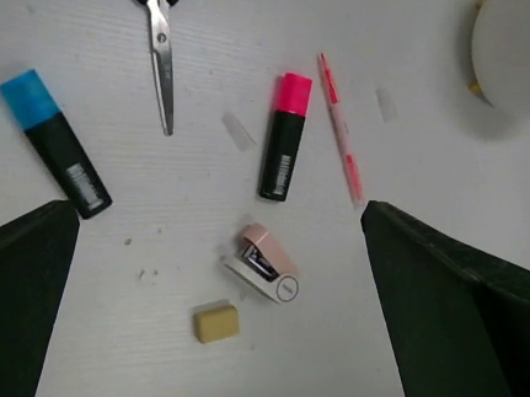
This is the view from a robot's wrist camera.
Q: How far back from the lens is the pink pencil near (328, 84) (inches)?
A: 16.6 in
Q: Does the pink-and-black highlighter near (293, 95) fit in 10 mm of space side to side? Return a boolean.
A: False
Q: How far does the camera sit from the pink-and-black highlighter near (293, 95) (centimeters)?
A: 39.3 cm
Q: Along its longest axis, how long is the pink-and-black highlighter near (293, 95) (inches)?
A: 4.1 in
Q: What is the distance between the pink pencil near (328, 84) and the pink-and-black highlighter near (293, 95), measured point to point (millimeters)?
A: 47 mm
